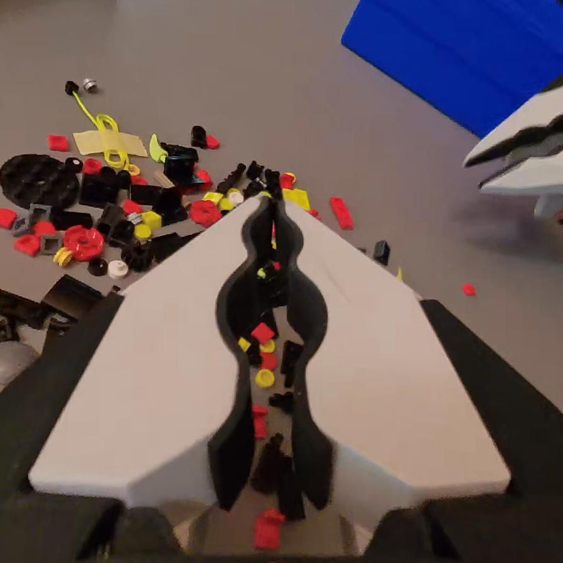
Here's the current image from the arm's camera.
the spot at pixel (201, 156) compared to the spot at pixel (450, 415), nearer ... the spot at pixel (450, 415)
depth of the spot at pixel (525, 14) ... 566 millimetres
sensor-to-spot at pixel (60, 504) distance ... 64 millimetres
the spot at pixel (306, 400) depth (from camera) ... 78 millimetres
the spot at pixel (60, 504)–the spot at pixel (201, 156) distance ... 240 millimetres
